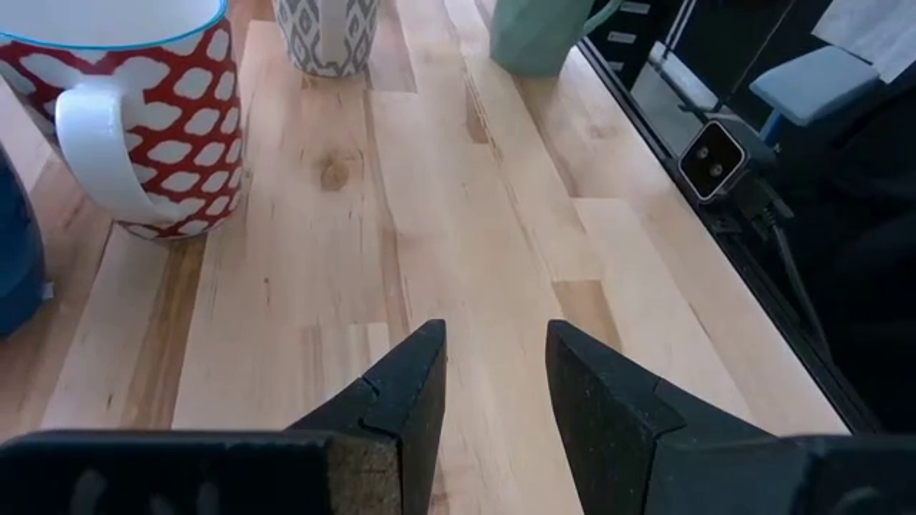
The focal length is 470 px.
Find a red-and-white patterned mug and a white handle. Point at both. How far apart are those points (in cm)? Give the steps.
Red-and-white patterned mug: pixel (119, 72), depth ≈ 15.7 cm
White handle: pixel (88, 115), depth ≈ 14.8 cm
Offset across the image ≈ 1.8 cm
Depth offset = 15.7 − 14.8 = 0.9 cm
Total distance = √(offset across the image² + depth offset²) = √(1.8² + 0.9²) = 2.0 cm
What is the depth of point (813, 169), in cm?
66.1
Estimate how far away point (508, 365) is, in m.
0.222
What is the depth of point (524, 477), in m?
0.190
